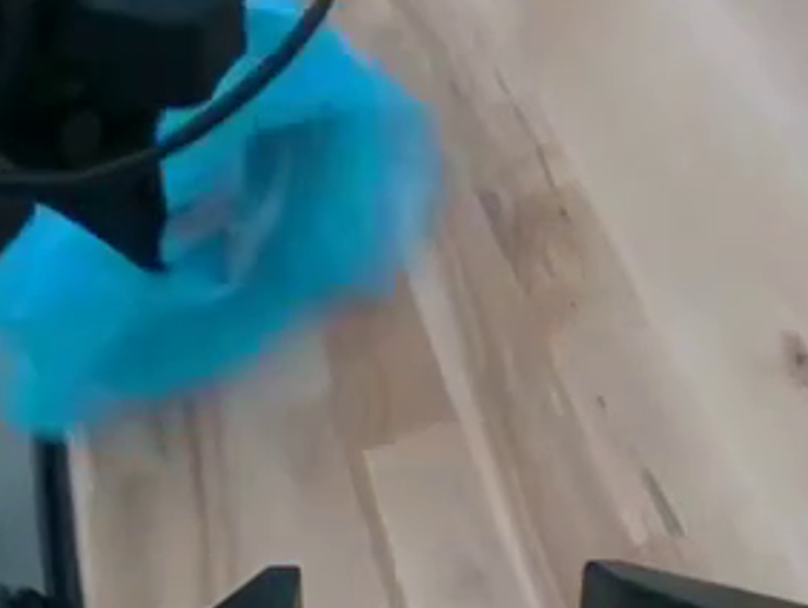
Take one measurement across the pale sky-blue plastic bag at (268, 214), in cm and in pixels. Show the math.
True size ≈ 25.1 cm
Edge pixels: (0, 385), (423, 116)
Size in pixels = √((423 − 0)² + (385 − 116)²) = 501 px
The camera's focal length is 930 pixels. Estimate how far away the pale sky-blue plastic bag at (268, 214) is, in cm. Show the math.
Distance from the camera = focal length × true size / size in pixels = 930 × 25.1 / 501 = 46.6 cm
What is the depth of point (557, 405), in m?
0.374
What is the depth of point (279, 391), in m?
0.426
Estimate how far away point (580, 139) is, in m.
0.427
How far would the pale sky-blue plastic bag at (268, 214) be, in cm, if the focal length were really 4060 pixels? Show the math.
Distance from the camera = focal length × true size / size in pixels = 4060 × 25.1 / 501 = 203.4 cm
